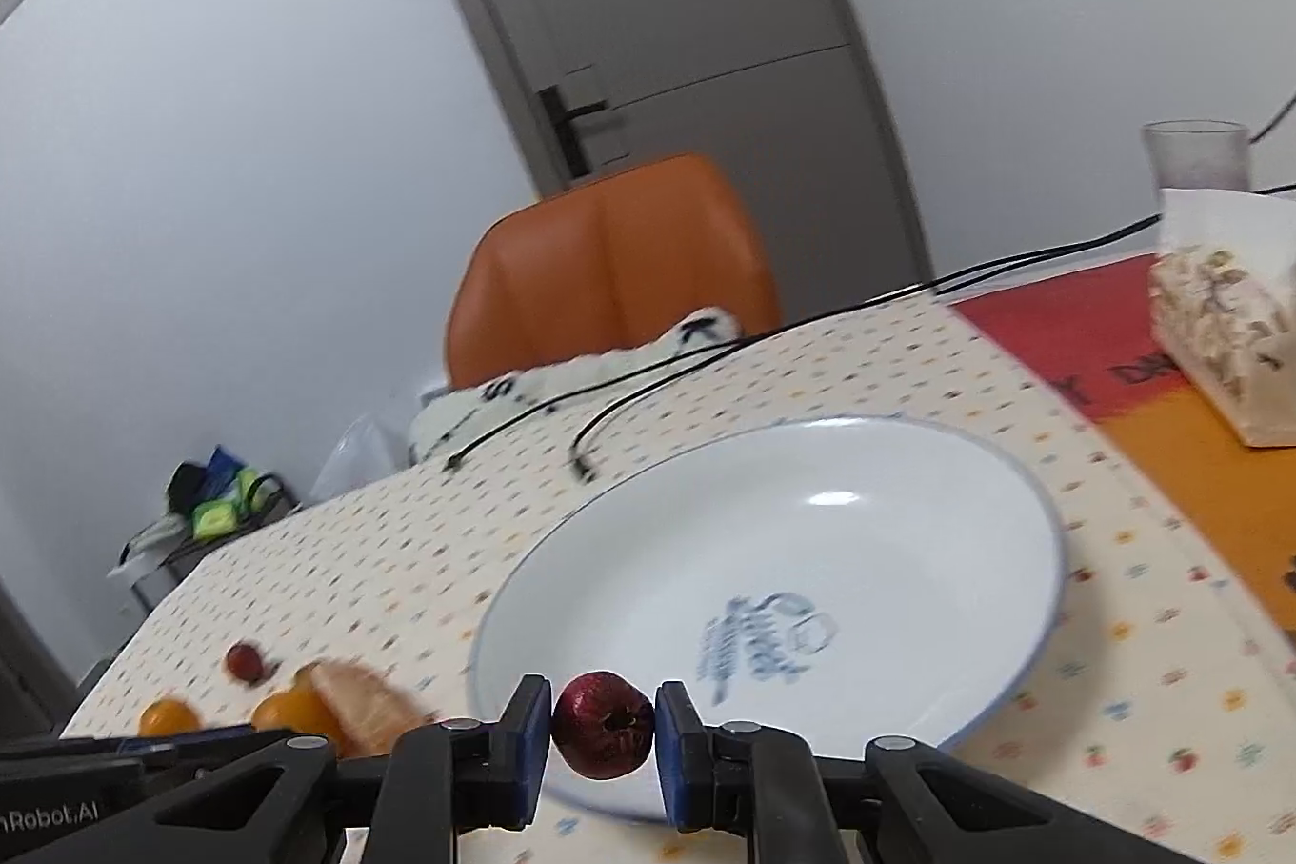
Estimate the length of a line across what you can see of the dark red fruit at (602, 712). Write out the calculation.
Real size ≈ 2.1 cm
Edges: (602, 671), (602, 780)
Size in pixels = 780 − 671 = 109 px
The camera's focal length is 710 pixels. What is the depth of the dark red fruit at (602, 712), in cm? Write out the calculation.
Distance from the camera = focal length × real size / size in pixels = 710 × 2.1 / 109 = 13.7 cm
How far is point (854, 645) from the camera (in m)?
0.235
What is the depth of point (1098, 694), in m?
0.177
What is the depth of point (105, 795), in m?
0.116
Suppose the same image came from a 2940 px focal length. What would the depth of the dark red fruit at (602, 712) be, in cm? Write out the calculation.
Distance from the camera = focal length × real size / size in pixels = 2940 × 2.1 / 109 = 56.6 cm
